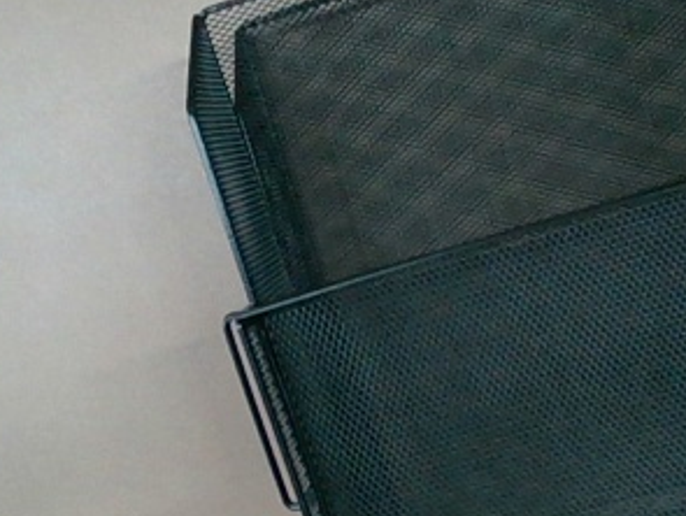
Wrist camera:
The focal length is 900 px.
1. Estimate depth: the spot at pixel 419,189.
49.7 cm
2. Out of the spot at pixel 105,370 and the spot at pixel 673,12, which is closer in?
the spot at pixel 673,12
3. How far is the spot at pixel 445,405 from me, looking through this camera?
51.2 cm
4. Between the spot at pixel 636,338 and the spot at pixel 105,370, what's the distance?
30.6 cm
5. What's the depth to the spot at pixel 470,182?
49.3 cm
